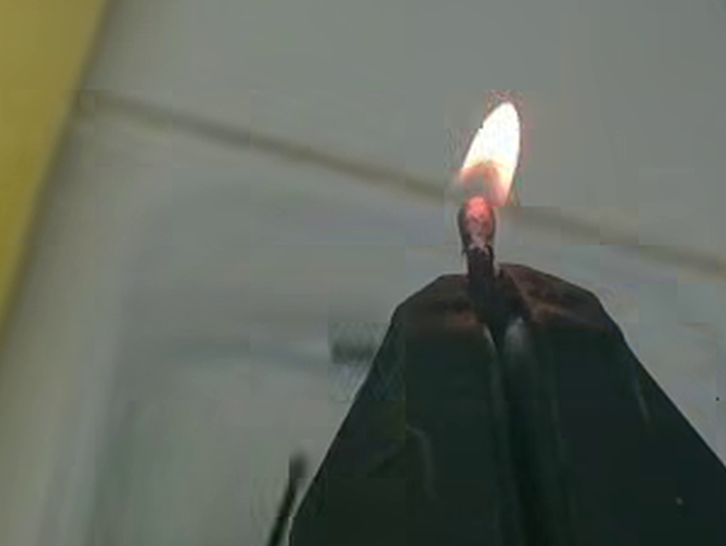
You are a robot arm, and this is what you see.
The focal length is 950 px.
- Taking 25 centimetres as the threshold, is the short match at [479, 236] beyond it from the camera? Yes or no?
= No
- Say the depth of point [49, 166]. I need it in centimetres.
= 24.4
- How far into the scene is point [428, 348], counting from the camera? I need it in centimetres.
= 7.9
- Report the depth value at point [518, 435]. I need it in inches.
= 2.8
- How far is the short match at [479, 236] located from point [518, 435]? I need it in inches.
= 1.4
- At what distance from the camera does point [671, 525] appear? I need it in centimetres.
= 6.4
